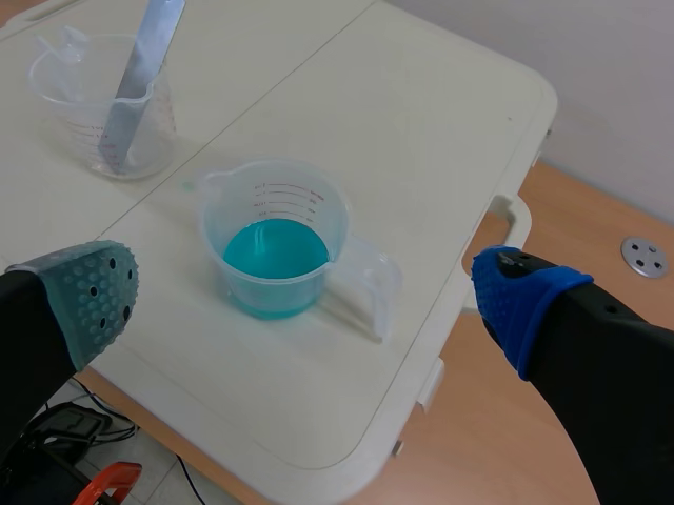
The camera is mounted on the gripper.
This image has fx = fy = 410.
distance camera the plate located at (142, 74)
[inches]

12.7 in.

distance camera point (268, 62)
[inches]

18.2 in.

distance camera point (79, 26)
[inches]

17.6 in.

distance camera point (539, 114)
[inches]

19.0 in.

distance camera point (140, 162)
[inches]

13.5 in.

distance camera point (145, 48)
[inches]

12.4 in.

